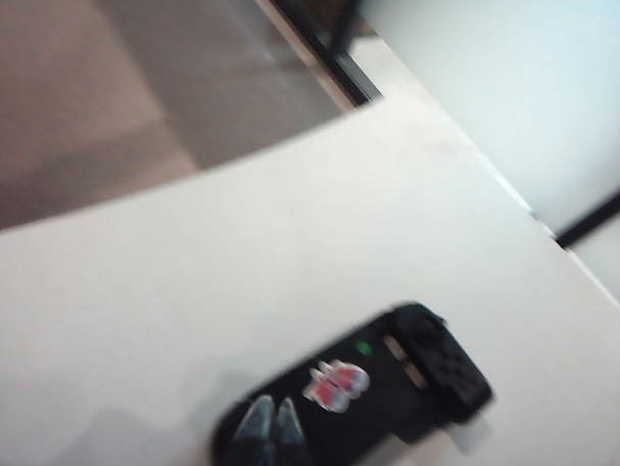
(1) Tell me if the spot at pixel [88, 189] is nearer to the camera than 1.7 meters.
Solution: yes
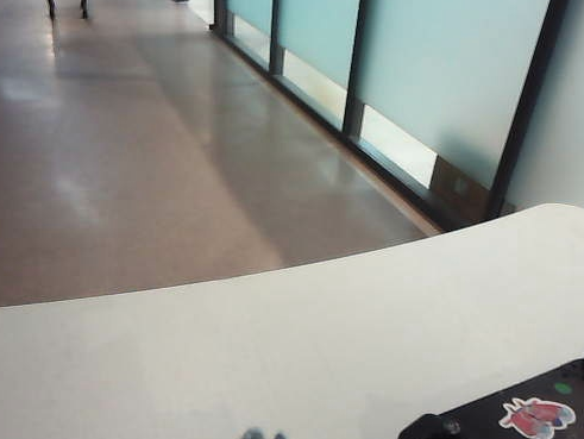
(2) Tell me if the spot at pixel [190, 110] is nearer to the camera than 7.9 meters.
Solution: yes
